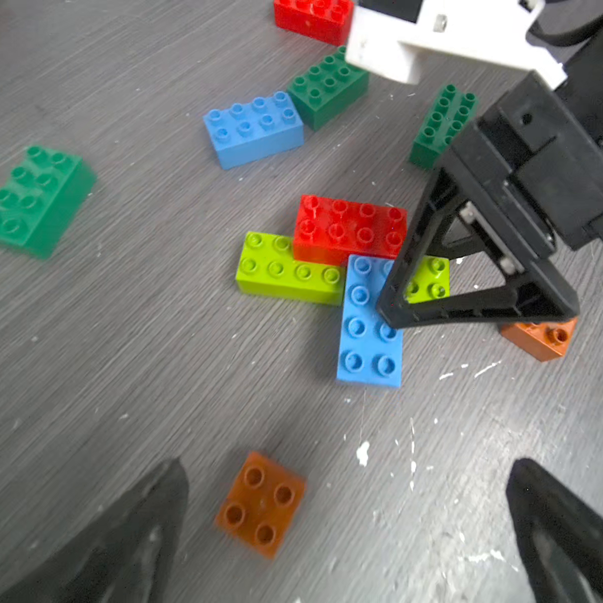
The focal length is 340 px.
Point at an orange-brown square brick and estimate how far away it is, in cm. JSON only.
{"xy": [262, 504], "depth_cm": 15.6}
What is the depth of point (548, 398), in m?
0.206
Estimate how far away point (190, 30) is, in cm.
29.7
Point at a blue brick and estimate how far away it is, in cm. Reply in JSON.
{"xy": [368, 323], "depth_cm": 17.3}
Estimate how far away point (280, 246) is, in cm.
20.1
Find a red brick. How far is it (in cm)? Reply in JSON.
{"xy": [348, 228], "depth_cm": 19.1}
